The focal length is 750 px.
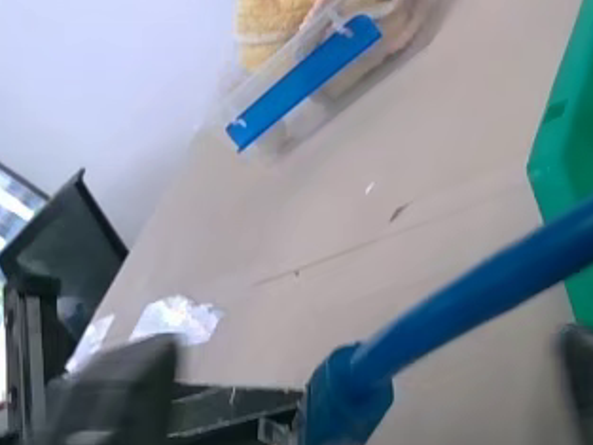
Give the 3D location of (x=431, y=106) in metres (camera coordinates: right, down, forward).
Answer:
(0.077, -0.065, 0.427)

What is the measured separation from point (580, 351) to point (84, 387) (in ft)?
0.206

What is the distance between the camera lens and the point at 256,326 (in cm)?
43.2

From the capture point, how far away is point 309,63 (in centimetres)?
51.9

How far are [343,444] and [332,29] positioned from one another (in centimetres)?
42.6

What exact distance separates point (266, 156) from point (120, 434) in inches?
21.15

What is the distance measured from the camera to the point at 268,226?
0.513m

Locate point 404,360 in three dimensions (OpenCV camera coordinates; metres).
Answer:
(0.013, 0.016, 0.085)

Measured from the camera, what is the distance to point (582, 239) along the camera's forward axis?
6.8 centimetres

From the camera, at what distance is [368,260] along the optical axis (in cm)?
37.5

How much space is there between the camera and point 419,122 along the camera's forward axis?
0.426 m

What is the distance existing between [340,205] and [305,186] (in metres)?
0.064

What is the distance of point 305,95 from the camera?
0.534 metres

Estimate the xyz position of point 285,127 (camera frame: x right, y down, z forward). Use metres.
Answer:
(-0.008, -0.074, 0.595)

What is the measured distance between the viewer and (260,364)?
15.69 inches

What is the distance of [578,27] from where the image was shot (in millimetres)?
204

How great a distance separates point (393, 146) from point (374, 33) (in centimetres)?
9.3

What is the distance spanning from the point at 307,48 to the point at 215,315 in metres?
0.191
